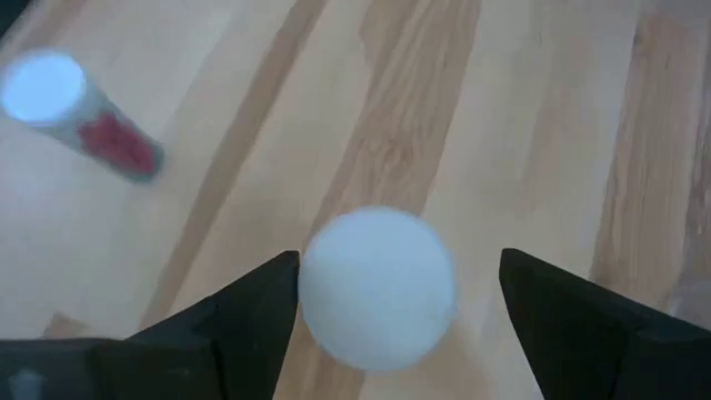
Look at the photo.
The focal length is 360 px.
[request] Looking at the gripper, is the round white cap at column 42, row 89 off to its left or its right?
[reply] left
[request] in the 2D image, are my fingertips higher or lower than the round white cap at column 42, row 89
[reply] lower
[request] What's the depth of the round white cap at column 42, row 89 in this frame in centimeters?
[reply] 11
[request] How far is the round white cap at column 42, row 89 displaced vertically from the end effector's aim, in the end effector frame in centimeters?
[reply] 5 up
